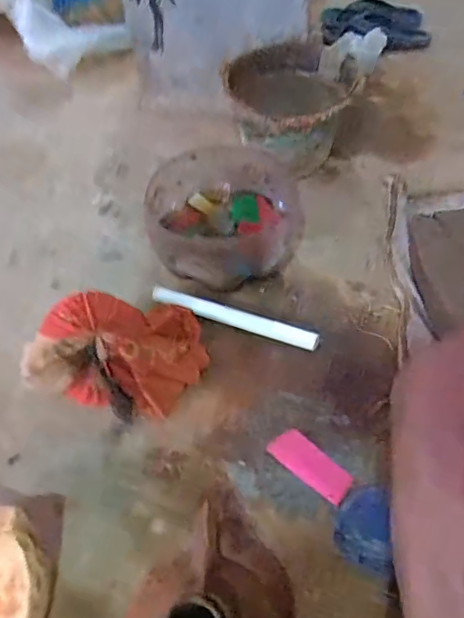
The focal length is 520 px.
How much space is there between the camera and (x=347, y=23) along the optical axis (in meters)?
1.279

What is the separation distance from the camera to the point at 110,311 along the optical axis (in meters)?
0.720

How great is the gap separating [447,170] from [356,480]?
28.36 inches

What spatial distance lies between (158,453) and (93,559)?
0.142 metres

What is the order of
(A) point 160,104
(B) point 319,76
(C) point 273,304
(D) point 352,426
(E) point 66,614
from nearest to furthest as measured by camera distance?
(E) point 66,614 < (D) point 352,426 < (C) point 273,304 < (B) point 319,76 < (A) point 160,104

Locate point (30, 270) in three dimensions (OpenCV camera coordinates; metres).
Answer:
(-0.338, -0.065, 0.867)

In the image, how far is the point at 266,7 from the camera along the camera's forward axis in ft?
3.432

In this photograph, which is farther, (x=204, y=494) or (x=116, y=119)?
(x=116, y=119)

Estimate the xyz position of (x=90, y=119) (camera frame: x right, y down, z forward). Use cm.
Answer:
(-35.2, -47.2, 130.2)

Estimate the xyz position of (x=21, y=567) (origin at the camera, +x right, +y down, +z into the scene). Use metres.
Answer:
(-0.220, 0.271, 0.530)

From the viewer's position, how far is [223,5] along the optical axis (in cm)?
104.1

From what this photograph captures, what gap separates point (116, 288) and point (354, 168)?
52.5cm

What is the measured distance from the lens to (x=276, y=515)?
0.605 metres

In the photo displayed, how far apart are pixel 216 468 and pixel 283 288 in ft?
1.005

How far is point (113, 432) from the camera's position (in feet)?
2.290

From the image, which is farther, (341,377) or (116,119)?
(116,119)

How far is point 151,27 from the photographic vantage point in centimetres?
106.9

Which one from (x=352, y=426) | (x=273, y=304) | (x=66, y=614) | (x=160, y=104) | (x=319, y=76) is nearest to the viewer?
(x=66, y=614)

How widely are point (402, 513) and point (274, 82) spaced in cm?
91.8

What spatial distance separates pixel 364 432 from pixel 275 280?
280 millimetres

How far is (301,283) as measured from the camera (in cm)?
82.4

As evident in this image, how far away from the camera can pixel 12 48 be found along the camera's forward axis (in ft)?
4.572

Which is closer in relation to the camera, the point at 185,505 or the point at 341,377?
the point at 185,505
